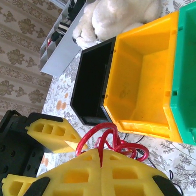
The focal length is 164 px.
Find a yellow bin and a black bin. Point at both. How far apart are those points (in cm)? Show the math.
Yellow bin: at (143, 79), depth: about 33.2 cm
Black bin: at (94, 83), depth: about 41.5 cm
Offset across the image: about 10.3 cm
Depth offset = 41.5 - 33.2 = 8.3 cm
Distance = sqrt(offset across the image^2 + depth offset^2) = sqrt(10.3^2 + 8.3^2) = 13.2 cm
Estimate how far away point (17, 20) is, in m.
0.676
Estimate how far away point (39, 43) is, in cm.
74.1
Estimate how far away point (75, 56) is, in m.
0.601
